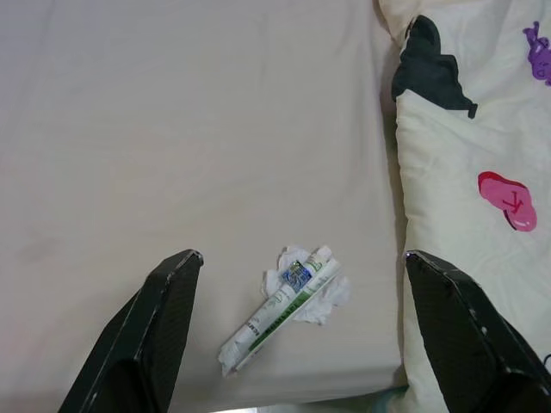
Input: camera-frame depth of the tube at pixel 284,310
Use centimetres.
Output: 33.1 centimetres
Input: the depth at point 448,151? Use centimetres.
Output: 39.5 centimetres
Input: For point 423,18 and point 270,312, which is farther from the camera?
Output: point 423,18
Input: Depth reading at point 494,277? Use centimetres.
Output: 33.8 centimetres
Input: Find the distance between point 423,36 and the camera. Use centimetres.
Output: 45.5 centimetres
